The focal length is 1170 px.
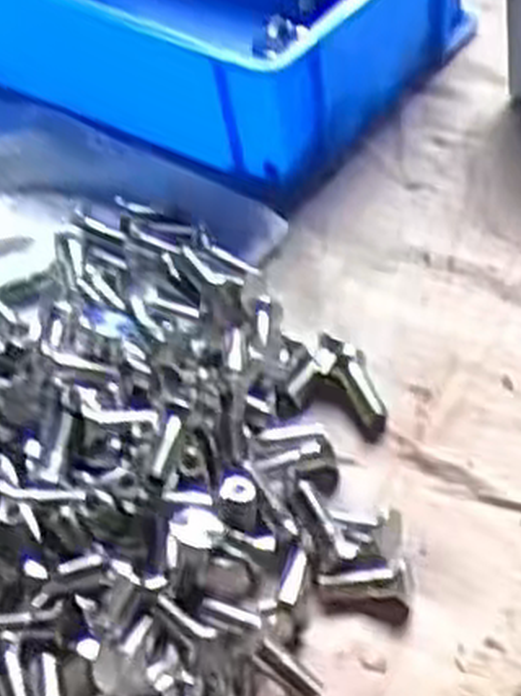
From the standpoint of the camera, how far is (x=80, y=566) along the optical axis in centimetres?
44.7

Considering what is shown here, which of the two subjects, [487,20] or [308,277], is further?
[487,20]

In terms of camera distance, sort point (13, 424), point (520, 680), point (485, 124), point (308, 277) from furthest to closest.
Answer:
point (485, 124), point (308, 277), point (13, 424), point (520, 680)

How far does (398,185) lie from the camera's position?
0.630m

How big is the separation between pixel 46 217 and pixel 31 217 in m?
0.010

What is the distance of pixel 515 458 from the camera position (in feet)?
1.573

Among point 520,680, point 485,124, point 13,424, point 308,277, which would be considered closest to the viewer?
point 520,680

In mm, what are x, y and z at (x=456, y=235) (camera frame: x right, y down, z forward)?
(98, -56, 591)

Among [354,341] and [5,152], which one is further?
[5,152]

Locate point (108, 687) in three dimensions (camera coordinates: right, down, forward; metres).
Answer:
(-0.055, 0.121, 0.412)

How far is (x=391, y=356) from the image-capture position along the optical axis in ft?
1.739

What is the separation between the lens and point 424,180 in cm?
63.2

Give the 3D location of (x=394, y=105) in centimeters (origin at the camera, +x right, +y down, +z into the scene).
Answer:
(7.5, -13.3, 66.4)

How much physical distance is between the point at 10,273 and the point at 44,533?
19.8 cm

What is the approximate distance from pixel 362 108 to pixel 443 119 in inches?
2.11

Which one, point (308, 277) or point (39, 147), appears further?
point (39, 147)

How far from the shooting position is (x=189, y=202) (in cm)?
62.9

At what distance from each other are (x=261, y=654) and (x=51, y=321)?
0.673 feet

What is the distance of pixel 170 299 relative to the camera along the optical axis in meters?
0.573

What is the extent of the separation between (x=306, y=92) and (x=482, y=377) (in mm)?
179

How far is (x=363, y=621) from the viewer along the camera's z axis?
43.4 centimetres

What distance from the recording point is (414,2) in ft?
2.155

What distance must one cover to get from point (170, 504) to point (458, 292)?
18.7cm
